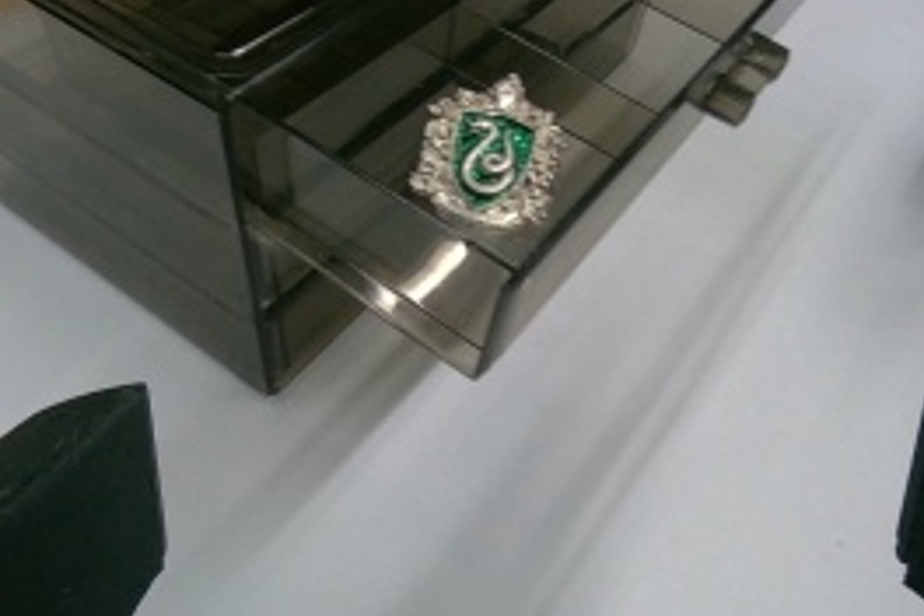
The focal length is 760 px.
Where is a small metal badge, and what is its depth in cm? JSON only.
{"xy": [495, 141], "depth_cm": 17.8}
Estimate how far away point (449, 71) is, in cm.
21.3
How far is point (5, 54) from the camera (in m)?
0.178
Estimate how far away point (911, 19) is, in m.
0.395
